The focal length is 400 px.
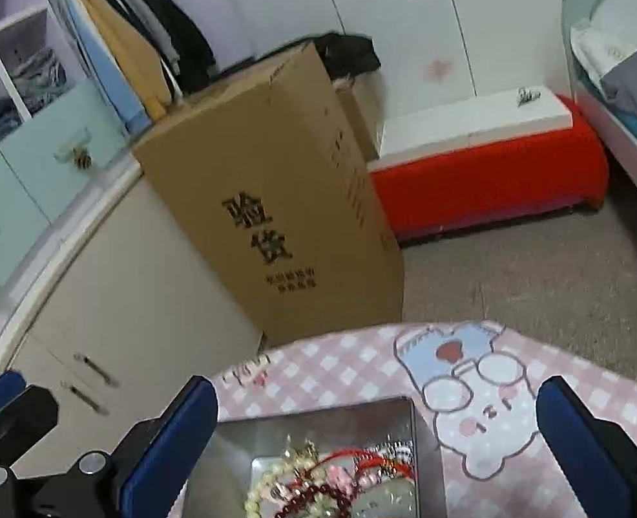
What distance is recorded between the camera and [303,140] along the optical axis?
2.651ft

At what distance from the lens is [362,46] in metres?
1.108

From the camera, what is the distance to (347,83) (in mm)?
1109

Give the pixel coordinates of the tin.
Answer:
[429, 495]

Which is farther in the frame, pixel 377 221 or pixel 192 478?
pixel 377 221

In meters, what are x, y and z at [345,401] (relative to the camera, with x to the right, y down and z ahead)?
(0.018, 0.105, 0.283)

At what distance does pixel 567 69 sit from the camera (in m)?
1.120

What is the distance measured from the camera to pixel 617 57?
86.5 cm

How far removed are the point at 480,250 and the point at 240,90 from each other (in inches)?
36.93

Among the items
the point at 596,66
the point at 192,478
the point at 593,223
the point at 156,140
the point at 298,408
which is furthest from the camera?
the point at 593,223

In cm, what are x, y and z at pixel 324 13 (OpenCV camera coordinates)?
(-0.7, -85.2, 120.3)

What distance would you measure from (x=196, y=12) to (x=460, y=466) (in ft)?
4.865

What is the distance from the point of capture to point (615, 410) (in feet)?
0.586

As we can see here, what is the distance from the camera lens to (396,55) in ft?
4.161

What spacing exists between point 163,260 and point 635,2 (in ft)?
5.693

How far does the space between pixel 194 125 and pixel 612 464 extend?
0.882 meters

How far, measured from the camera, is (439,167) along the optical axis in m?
1.144

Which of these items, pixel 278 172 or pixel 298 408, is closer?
pixel 298 408
